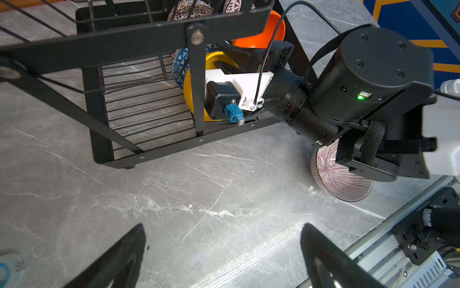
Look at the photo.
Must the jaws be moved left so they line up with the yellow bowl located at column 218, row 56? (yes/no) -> yes
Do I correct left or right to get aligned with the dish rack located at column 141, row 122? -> For the dish rack located at column 141, row 122, it's left.
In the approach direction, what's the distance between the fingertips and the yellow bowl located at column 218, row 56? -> Something like 0.212 meters.
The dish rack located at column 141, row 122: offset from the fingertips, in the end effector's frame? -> The gripper should go 0.166 meters left, 0.025 meters down and 0.237 meters forward.
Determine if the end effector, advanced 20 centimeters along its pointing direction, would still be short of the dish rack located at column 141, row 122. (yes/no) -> yes
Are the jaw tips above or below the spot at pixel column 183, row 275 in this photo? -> In the photo, the jaw tips are above the spot at pixel column 183, row 275.
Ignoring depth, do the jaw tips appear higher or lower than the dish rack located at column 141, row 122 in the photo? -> In the photo, the jaw tips appear lower than the dish rack located at column 141, row 122.
